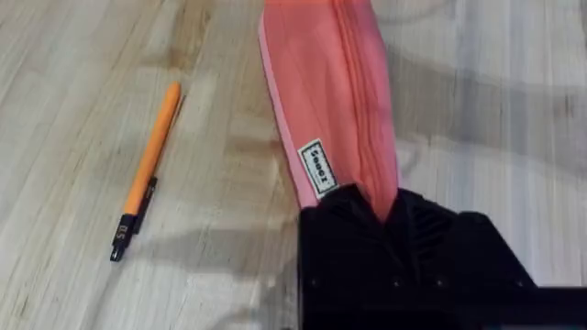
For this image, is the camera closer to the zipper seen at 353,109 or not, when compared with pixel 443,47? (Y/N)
Y

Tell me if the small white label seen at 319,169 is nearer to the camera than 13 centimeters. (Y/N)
N

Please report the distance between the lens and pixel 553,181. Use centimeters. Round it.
28 centimeters

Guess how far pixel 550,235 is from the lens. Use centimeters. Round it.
27 centimeters

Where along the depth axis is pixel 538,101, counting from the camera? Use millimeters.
305 millimeters

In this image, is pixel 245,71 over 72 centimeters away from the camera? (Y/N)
N

